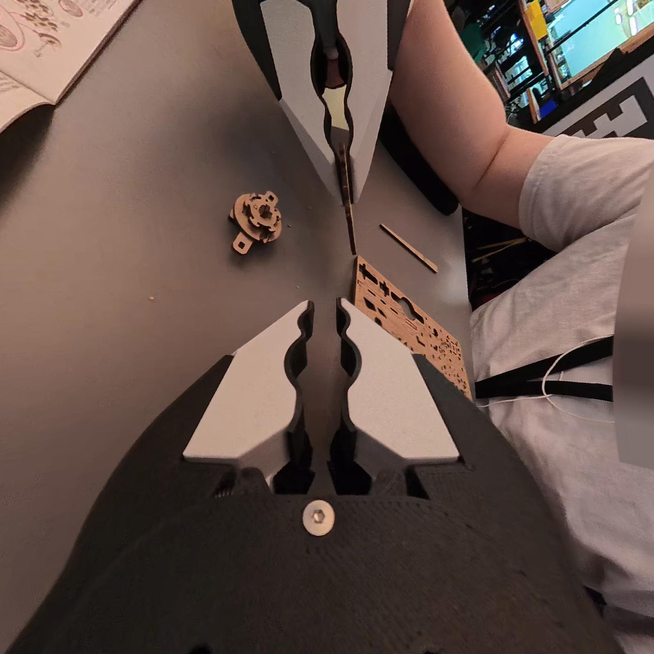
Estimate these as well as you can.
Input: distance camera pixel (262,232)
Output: 6.5 in
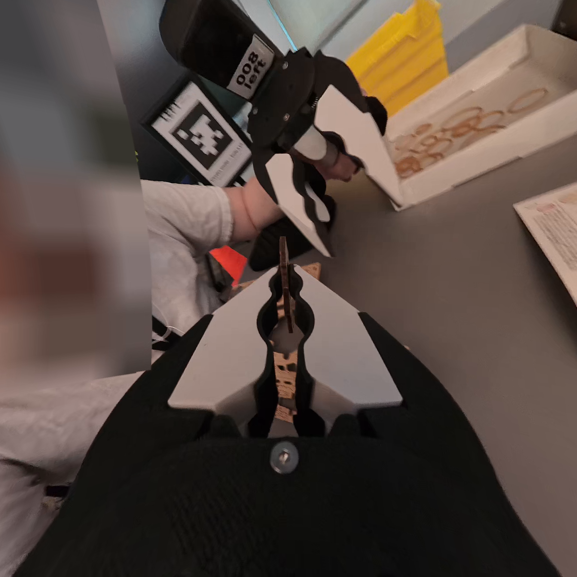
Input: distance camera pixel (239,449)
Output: 2.0 in
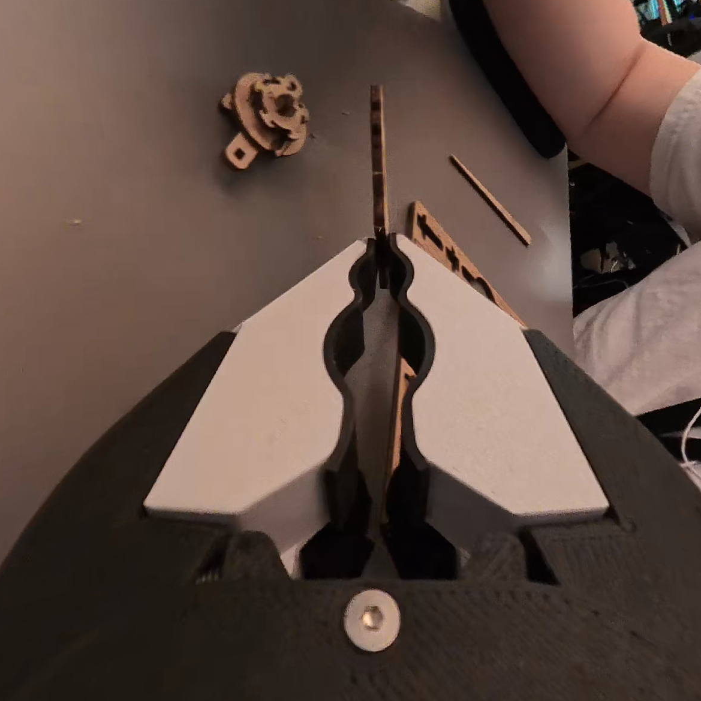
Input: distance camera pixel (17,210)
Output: 4.9 in
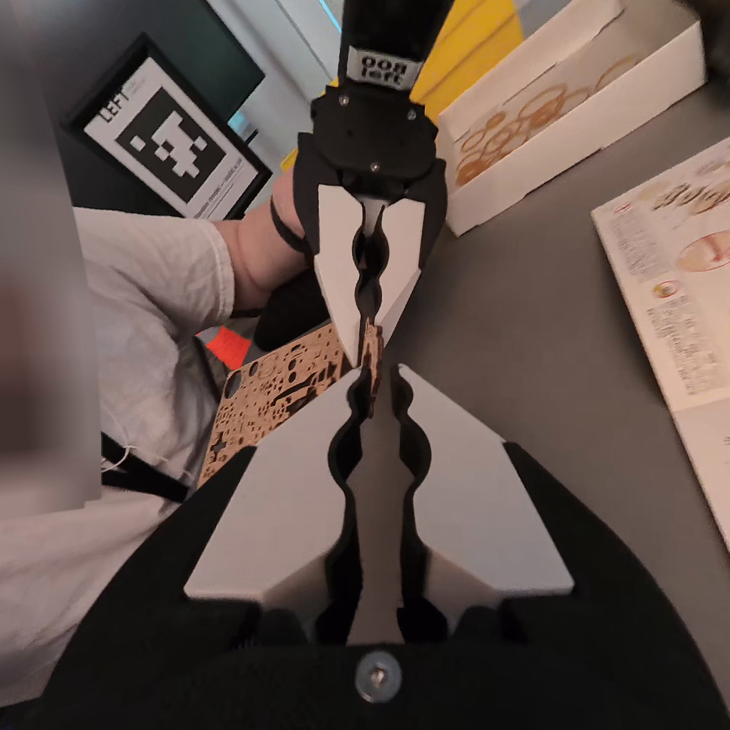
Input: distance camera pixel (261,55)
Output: 95.3 in
